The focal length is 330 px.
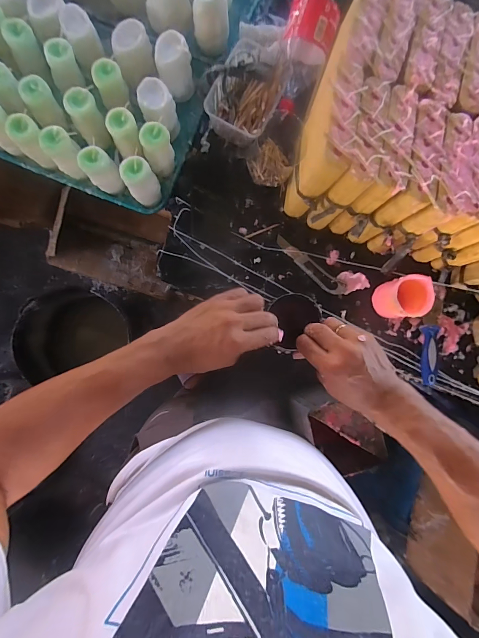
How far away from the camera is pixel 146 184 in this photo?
0.630 m

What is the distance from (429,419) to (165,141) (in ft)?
1.986

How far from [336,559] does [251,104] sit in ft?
2.264

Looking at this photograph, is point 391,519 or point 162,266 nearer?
point 162,266

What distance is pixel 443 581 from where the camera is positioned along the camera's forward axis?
0.721 m

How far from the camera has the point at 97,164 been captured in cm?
59.4

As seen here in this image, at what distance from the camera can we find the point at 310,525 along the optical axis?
274 millimetres

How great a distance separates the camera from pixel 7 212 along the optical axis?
4.051 feet

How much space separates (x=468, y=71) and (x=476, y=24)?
0.073 m

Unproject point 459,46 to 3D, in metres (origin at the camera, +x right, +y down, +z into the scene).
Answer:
(0.339, -0.419, 0.511)

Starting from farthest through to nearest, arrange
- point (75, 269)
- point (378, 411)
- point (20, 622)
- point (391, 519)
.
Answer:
point (75, 269) > point (391, 519) > point (378, 411) > point (20, 622)

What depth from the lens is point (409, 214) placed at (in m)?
0.540

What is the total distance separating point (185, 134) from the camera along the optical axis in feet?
2.332

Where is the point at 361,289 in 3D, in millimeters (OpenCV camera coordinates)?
(255, -61, 695)

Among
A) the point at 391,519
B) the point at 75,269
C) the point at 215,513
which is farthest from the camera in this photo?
the point at 75,269

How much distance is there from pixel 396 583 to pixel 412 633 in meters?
0.040

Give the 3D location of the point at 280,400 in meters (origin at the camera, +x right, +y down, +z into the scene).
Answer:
(0.170, 0.339, 1.370)

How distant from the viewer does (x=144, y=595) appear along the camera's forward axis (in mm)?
186

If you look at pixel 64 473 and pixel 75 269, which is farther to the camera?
pixel 75 269

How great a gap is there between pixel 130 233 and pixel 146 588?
1229mm

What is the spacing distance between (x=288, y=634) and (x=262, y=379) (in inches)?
47.15

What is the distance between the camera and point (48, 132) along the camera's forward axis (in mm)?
572

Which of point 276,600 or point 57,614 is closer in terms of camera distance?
point 57,614
